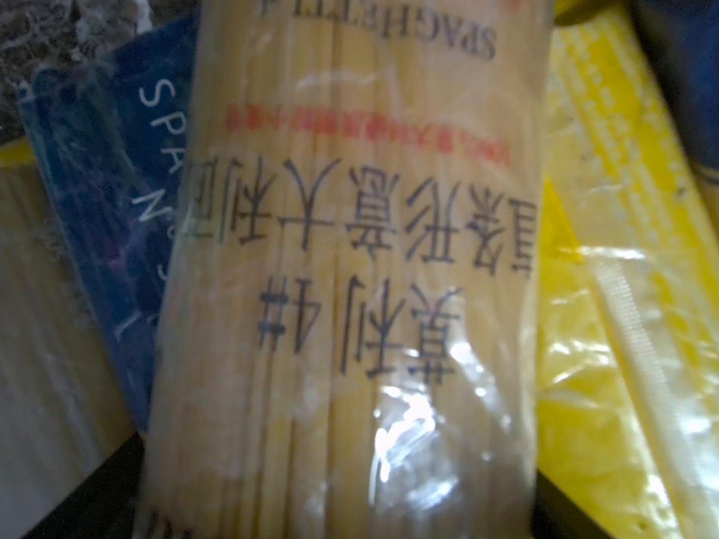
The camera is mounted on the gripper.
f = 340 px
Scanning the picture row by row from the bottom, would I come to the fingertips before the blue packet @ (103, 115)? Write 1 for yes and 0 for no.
1.
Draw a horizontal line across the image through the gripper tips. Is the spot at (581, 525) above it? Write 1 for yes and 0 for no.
0.
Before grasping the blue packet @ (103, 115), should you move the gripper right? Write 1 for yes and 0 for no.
0
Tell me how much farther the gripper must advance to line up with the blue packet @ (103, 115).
Around 29 millimeters.
